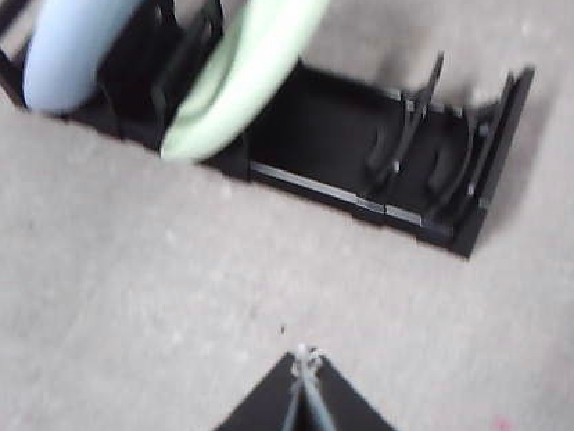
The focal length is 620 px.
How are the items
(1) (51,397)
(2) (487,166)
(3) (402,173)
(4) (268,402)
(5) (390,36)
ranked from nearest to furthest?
(4) (268,402) < (2) (487,166) < (1) (51,397) < (3) (402,173) < (5) (390,36)

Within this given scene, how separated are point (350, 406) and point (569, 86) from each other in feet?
1.62

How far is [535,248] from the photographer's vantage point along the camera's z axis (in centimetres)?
45.4

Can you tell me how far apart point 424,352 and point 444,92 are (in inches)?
8.96

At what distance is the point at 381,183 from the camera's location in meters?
0.47

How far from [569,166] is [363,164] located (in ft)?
0.52

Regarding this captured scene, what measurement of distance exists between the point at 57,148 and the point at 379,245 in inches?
10.96

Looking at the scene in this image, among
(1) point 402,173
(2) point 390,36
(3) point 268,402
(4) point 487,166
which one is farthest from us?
(2) point 390,36

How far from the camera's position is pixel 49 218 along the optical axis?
19.68 inches

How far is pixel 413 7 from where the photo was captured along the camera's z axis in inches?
22.62

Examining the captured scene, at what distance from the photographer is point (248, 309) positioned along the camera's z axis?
0.45 metres

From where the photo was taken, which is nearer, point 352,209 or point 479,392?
point 479,392

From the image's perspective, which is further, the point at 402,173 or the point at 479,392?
the point at 402,173

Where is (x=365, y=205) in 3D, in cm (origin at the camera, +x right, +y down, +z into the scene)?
(5.7, -0.7, 45.6)

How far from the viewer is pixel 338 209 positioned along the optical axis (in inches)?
18.87

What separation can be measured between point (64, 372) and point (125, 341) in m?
0.04

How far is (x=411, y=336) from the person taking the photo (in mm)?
430

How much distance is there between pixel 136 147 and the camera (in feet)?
1.73

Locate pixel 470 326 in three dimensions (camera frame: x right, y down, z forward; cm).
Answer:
(12.9, 7.8, 43.0)

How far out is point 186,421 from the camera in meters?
0.42

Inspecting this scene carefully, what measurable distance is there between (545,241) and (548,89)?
142 millimetres

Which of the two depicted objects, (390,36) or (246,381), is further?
(390,36)

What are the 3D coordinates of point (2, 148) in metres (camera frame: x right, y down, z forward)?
(-0.237, -0.055, 0.535)
